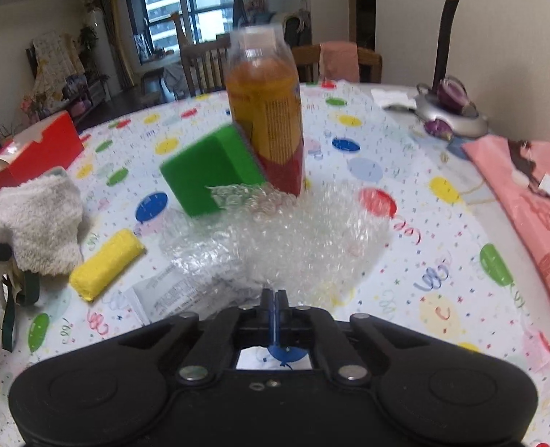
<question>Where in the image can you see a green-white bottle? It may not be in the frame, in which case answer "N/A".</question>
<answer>N/A</answer>
